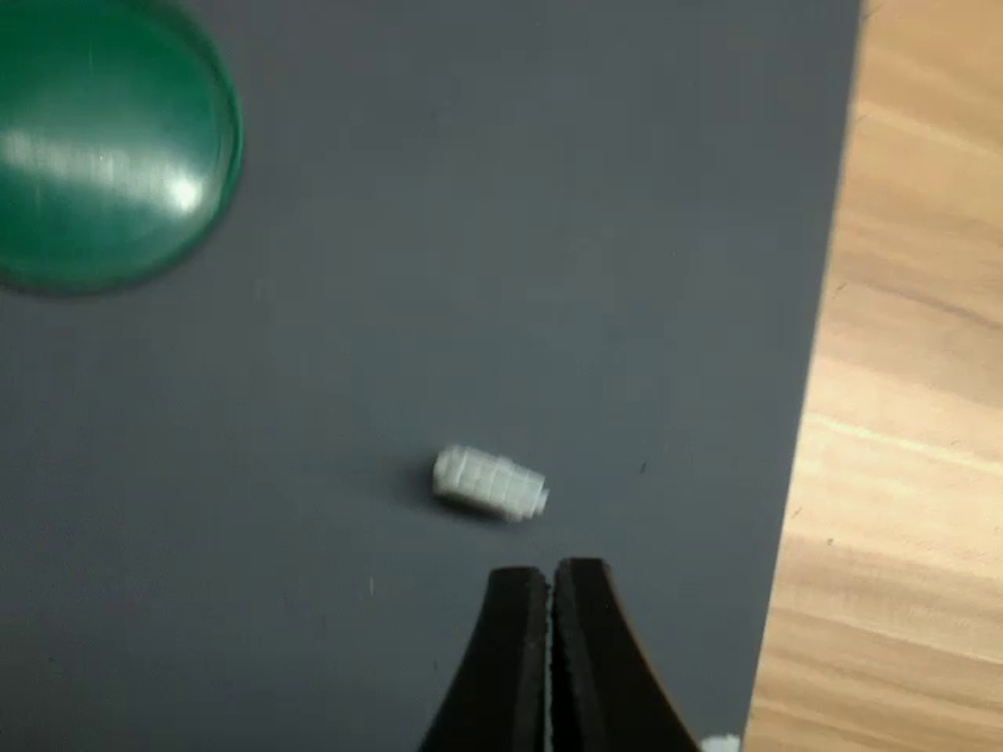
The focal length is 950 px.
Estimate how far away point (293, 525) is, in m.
0.247
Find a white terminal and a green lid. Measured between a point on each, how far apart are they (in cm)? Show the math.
White terminal: at (486, 481), depth ~ 24.2 cm
Green lid: at (119, 110), depth ~ 24.8 cm
Offset across the image ~ 13.5 cm
Depth offset = 24.8 - 24.2 = 0.6 cm
Straight-line distance = sqrt(offset across the image**2 + depth offset**2) = sqrt(13.5**2 + 0.6**2) = 13.5 cm
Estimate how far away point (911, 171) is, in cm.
31.6
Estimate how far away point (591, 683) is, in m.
0.137
